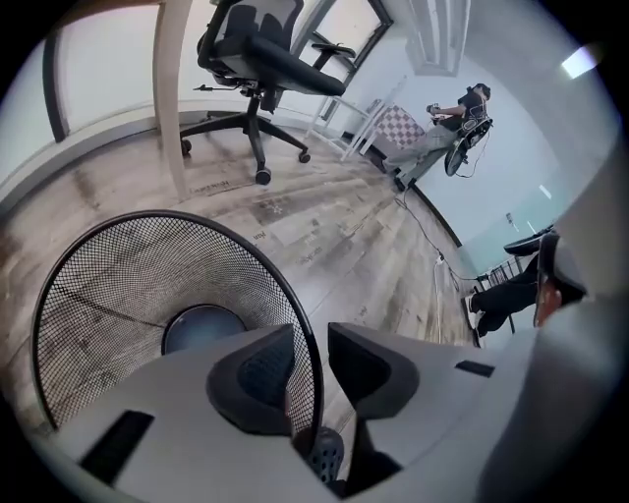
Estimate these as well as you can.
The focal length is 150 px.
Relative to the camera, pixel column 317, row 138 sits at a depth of 123 cm.
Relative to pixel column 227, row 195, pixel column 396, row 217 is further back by 58 cm.
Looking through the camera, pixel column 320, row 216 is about 61 cm away.
